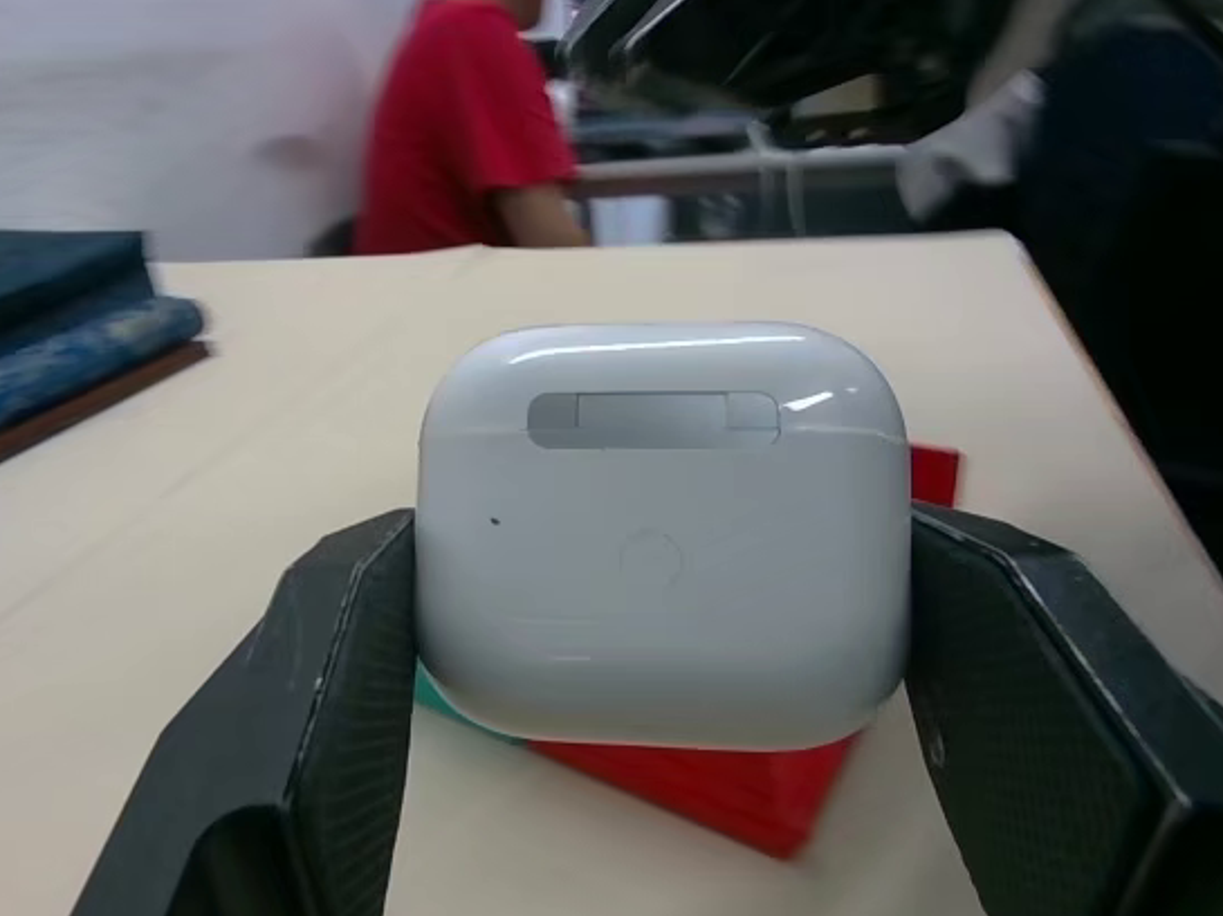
the case, width
Report lengths in millimetres. Answer in JSON. Answer: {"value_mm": 50}
